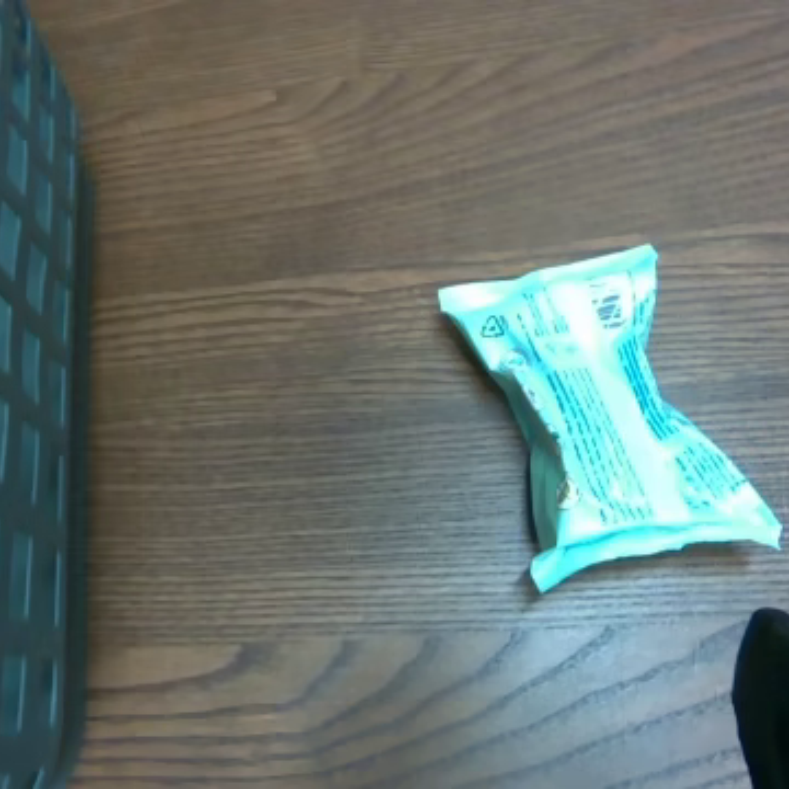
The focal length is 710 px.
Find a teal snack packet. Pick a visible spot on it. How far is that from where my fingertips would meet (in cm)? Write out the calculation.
Where the fingertips would meet: at (342, 648), depth ≈ 9.5 cm
Teal snack packet: at (641, 492), depth ≈ 23.5 cm
Ahead = object depth - fingertip depth = 23.5 - 9.5 = 14.0 cm
Right of the fingertips ≈ 9.7 cm
Down from the fingertips ≈ -0.2 cm
Total distance = sqrt(ahead^2 + right^2 + down^2) = sqrt(14.0^2 + 9.7^2 + (-0.2)^2) = 17.0 cm
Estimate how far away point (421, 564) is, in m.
0.272
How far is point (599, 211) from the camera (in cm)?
32.1
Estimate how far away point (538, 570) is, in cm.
24.0
